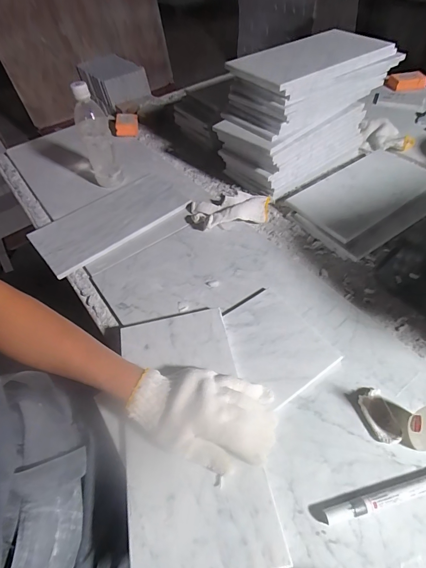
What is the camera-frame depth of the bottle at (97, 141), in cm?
67.4
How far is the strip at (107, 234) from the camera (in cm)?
66.5
